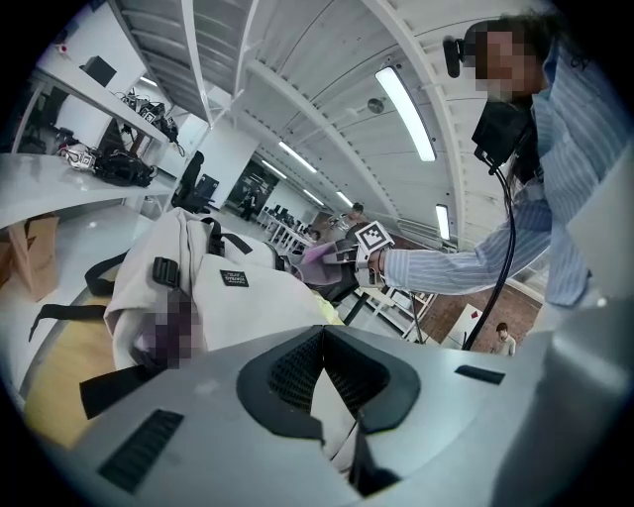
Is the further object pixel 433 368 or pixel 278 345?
pixel 278 345

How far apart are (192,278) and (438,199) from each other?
3.568 meters

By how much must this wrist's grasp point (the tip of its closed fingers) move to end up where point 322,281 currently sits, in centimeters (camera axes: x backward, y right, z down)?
(-32.8, -0.2, 3.4)

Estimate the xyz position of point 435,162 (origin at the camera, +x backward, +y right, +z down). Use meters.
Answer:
(-1.773, 1.768, -1.384)

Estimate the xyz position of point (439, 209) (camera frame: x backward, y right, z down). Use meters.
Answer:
(-2.179, 2.081, -0.755)

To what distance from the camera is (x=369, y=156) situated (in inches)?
105.07

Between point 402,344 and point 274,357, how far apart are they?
0.226ft

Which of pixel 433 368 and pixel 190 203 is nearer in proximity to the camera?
pixel 433 368

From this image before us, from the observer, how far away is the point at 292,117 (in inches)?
99.57

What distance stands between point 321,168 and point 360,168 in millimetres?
1638

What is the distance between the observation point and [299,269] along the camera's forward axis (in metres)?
0.444

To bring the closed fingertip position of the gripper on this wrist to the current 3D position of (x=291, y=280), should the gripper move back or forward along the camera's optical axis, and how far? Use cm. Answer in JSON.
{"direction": "forward", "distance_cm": 22.6}

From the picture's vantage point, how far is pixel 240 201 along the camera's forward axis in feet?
14.360

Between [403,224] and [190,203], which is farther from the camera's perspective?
[403,224]

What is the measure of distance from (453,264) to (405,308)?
3.951 m

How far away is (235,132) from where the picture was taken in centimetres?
362.1

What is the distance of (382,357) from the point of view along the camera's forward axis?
0.198 ft

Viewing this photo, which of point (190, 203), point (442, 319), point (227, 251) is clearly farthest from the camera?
point (442, 319)

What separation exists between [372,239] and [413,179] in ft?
9.899

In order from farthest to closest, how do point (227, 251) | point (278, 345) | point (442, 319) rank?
point (442, 319), point (227, 251), point (278, 345)

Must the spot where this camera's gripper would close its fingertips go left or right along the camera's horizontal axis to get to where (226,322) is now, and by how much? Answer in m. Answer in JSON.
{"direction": "left", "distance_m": 0.118}

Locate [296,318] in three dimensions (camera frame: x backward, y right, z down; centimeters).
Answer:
(-24.5, -4.1, 11.4)

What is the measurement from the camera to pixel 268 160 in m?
4.297

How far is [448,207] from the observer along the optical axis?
2416 millimetres

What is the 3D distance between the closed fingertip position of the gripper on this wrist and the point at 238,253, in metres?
0.245

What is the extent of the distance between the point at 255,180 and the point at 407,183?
4.355 meters

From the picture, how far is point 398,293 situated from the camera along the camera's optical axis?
368.3 cm
